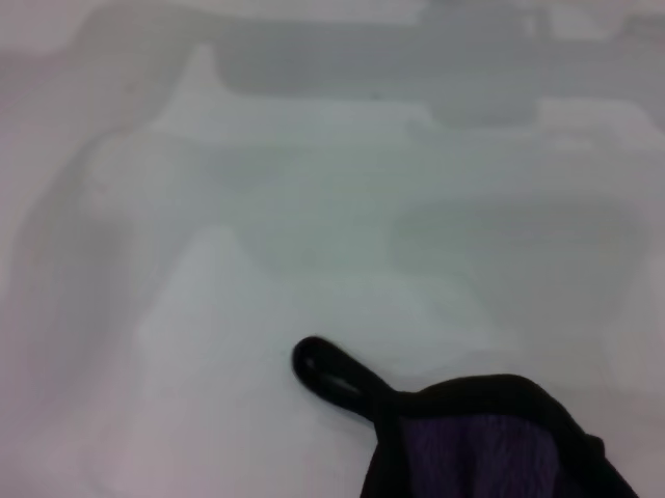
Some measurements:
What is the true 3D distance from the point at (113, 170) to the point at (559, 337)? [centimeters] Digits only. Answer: 19.6
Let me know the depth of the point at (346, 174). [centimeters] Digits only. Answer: 28.0
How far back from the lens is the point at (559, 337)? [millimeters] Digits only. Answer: 239
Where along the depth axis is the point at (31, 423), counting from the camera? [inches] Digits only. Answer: 8.3
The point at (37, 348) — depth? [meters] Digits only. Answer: 0.226
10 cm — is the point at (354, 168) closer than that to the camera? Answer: No
